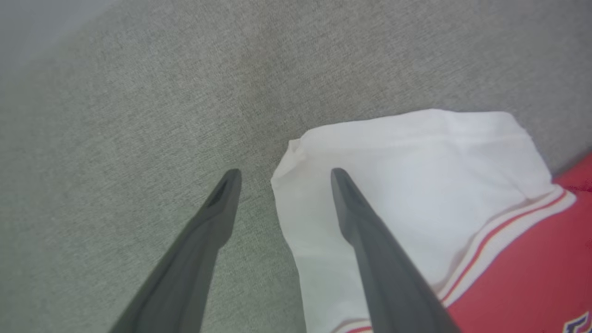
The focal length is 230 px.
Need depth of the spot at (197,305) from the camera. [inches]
Approximately 2.6 inches.
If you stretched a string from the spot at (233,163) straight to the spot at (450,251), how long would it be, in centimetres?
Approximately 13.9 centimetres.
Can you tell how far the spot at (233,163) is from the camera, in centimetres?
Approximately 13.2 centimetres.
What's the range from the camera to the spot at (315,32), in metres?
Approximately 0.135 metres.
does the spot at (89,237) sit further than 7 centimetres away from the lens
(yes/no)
Yes.
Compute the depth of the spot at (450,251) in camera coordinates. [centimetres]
Approximately 13.2 centimetres.
